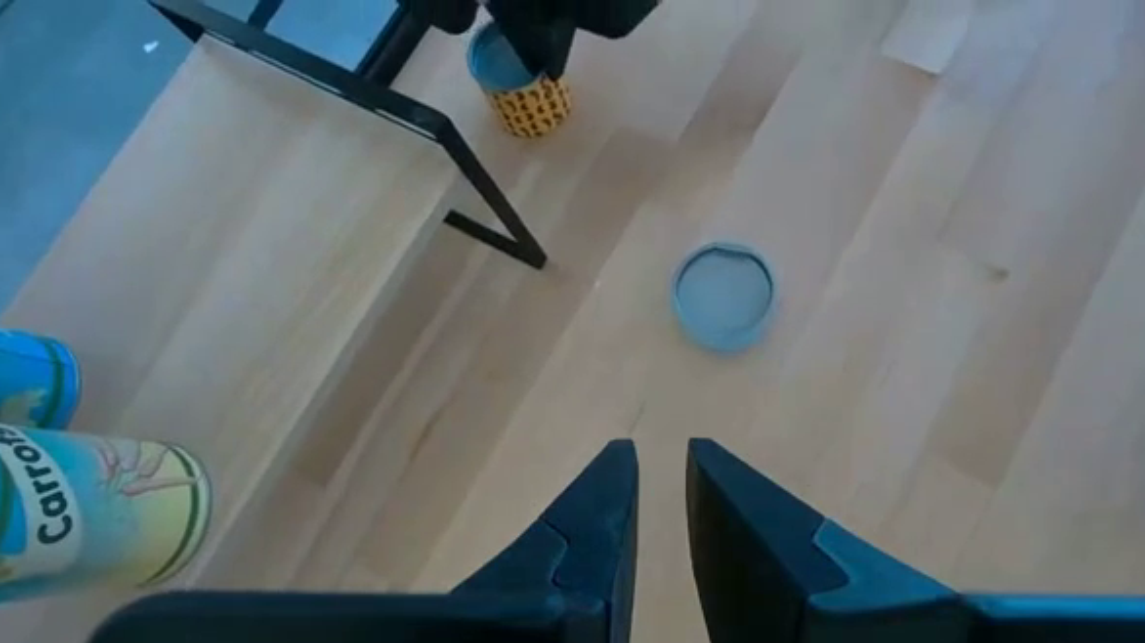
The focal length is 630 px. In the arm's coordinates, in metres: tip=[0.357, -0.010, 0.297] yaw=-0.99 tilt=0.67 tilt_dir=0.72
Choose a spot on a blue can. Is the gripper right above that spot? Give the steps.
Blue can: at (20, 364)
Going straight down, the gripper lands at: (669, 539)
Error right in the image ≈ -0.306 m
Error up in the image ≈ 0.077 m
Image right, in the arm's axes = (cos(yaw), sin(yaw)) = (cos(-0.99), sin(-0.99)) = (0.549, -0.836)
Image up, in the arm's axes = (-sin(yaw), cos(yaw)) = (0.836, 0.549)
Move = error right × image right + error up × image up = -0.306 × (0.549, -0.836) + 0.077 × (0.836, 0.549) = (-0.104, 0.298) m
Target = tip + move = (0.357, -0.010) + (-0.104, 0.298) = (0.253, 0.288) m
Distance to move = √((-0.104)² + 0.298²) = 0.316 m
Lined up (within 0.02 m)? 0.316 ≥ 0.02, so no
